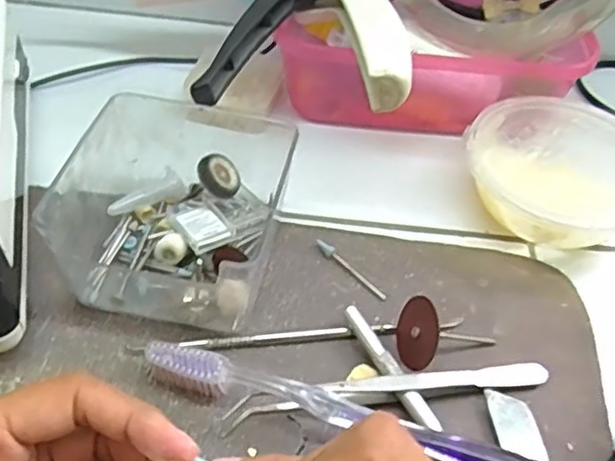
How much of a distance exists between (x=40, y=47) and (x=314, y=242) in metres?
0.254

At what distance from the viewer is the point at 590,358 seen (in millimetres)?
312

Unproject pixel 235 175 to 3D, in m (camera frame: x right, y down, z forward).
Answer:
(-0.037, -0.029, 0.338)

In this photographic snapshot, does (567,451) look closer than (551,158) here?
Yes

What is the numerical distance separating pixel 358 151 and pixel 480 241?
0.090 m

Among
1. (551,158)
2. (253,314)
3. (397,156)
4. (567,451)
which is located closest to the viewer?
(567,451)

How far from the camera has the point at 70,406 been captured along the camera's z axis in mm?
215

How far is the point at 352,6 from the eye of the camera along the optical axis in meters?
0.334

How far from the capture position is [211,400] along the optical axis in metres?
0.287

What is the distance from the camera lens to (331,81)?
411 mm

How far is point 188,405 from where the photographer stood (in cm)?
28.6

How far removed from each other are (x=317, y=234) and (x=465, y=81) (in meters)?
0.134

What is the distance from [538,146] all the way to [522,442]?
164 millimetres

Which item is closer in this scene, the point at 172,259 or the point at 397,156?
the point at 172,259

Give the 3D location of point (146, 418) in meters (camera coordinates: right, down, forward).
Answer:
(-0.052, 0.061, 0.212)

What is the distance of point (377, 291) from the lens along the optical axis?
1.094 feet

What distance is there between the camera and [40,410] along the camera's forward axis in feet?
0.696

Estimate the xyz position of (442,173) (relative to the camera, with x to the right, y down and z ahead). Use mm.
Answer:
(82, -35, 398)

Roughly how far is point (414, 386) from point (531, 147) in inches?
6.10

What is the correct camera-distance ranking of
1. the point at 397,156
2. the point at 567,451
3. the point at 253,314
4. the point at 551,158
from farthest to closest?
the point at 397,156
the point at 551,158
the point at 253,314
the point at 567,451

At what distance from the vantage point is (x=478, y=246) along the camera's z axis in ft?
1.179

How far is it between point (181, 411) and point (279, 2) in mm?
217

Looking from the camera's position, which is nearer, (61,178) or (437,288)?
(61,178)
